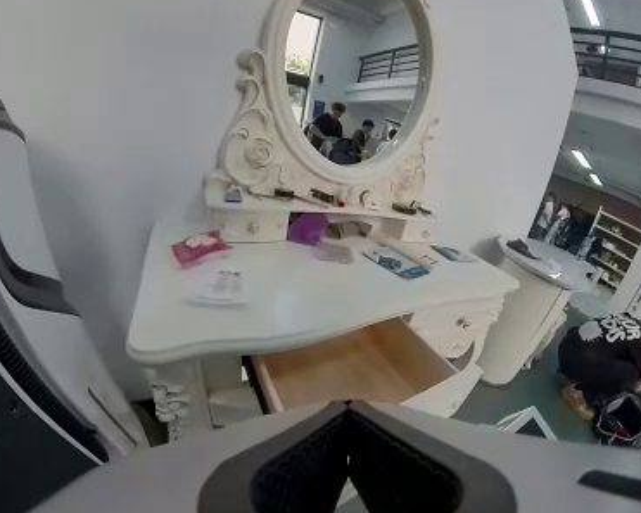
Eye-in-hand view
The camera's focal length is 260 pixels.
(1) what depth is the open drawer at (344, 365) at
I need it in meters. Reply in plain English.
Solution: Seen from the camera, the open drawer at (344, 365) lies at a depth of 0.478 meters.
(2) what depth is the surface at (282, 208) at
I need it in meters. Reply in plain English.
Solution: Seen from the camera, the surface at (282, 208) lies at a depth of 0.566 meters.
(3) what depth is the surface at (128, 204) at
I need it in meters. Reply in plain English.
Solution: Seen from the camera, the surface at (128, 204) lies at a depth of 0.541 meters.
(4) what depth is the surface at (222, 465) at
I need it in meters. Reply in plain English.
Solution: Seen from the camera, the surface at (222, 465) lies at a depth of 0.059 meters.
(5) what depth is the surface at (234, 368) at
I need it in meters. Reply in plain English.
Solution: Seen from the camera, the surface at (234, 368) lies at a depth of 0.385 meters.
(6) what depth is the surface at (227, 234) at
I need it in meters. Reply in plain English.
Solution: Seen from the camera, the surface at (227, 234) lies at a depth of 0.538 meters.
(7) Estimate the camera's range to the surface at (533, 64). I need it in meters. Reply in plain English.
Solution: From where the picture was taken, the surface at (533, 64) is about 0.862 meters away.
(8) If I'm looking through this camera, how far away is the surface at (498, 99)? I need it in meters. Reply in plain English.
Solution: From the look of it, the surface at (498, 99) is 0.859 meters from the camera.
